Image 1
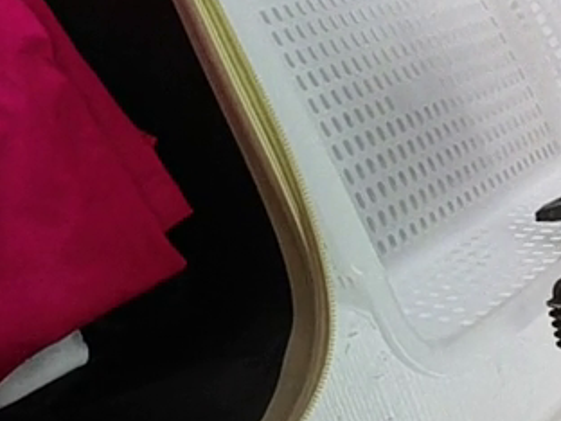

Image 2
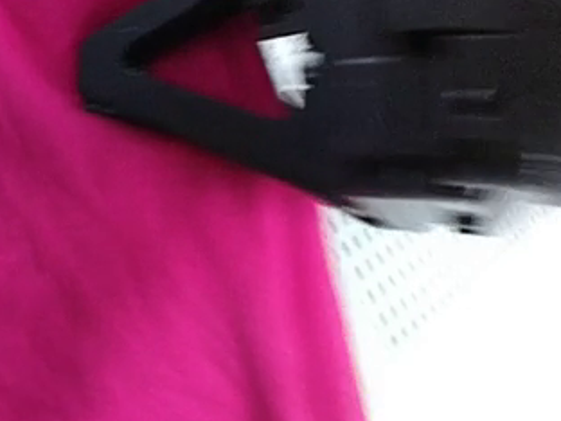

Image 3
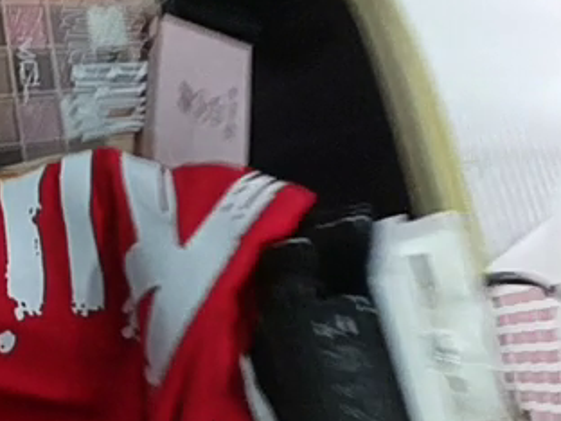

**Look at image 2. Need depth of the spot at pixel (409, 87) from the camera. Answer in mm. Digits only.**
85

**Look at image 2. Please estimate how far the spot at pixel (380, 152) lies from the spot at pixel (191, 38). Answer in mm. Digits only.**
68

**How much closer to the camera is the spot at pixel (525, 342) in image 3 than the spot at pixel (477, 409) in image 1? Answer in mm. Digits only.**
93

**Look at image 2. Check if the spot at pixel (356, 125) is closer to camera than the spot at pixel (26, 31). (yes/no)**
yes

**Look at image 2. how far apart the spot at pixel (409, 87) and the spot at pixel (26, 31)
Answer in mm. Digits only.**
105

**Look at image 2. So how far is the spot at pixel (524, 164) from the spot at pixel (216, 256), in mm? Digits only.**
86

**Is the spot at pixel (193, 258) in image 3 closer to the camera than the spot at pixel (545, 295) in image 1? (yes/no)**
yes

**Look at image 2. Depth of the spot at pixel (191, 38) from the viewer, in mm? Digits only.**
139

